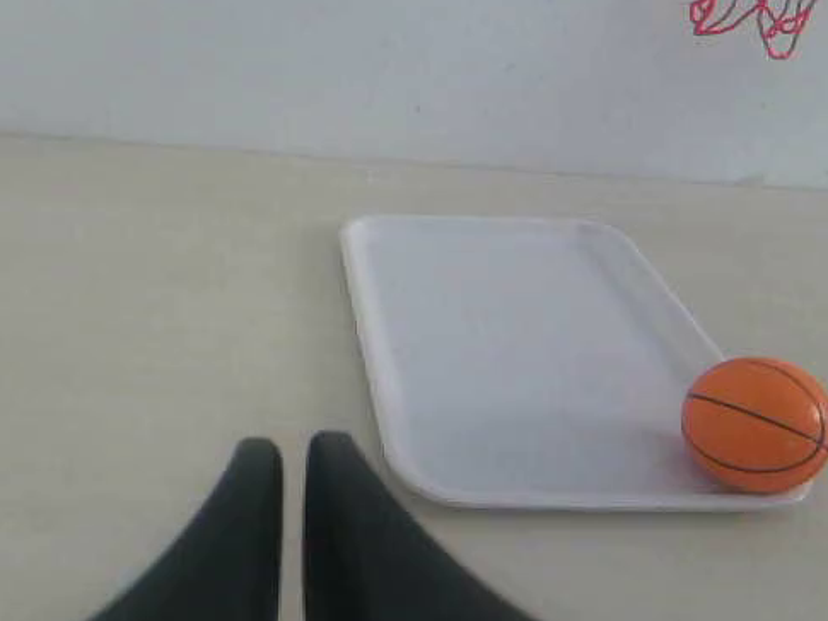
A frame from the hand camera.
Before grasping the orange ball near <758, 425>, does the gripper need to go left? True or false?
false

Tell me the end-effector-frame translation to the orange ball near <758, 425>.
right 19.9 centimetres, down 10.3 centimetres, forward 22.5 centimetres

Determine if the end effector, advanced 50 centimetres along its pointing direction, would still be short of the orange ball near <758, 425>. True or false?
false

